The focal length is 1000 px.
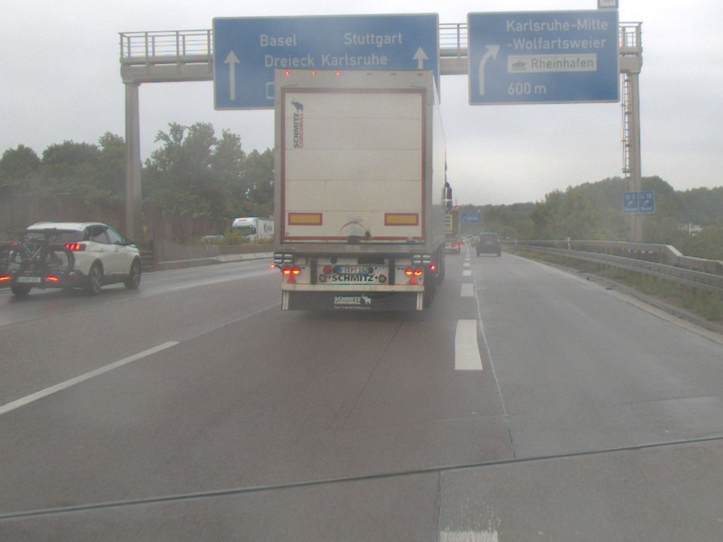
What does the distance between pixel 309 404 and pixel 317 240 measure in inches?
270

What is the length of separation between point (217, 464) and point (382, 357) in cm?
541

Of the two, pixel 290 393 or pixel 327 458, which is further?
pixel 290 393

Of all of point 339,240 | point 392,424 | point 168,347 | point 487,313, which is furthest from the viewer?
point 487,313

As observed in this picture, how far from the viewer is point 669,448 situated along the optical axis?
22.4 ft

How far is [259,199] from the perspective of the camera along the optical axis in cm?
1544

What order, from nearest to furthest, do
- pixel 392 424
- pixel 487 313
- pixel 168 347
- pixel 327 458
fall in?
pixel 327 458
pixel 392 424
pixel 168 347
pixel 487 313

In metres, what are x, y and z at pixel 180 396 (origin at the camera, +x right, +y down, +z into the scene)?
(-1.60, 1.07, 9.17)

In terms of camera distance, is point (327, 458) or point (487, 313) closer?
point (327, 458)

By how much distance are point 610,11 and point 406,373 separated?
31.5 meters

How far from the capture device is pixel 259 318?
50.4 ft

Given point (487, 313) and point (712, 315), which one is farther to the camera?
point (487, 313)

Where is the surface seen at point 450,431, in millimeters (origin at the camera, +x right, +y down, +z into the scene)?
(669, 1152, 7545)

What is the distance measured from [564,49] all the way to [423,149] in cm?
2542

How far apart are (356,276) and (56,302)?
8.37m

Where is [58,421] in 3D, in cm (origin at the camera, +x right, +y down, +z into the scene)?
(-236, 112, 816)

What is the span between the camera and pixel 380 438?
7.39 metres

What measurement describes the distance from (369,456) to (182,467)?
120cm

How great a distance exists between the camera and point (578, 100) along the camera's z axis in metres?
38.8

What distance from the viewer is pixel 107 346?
1324 centimetres

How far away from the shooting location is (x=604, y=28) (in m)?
38.6

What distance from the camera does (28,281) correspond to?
794 inches

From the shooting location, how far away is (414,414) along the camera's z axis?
26.8 ft
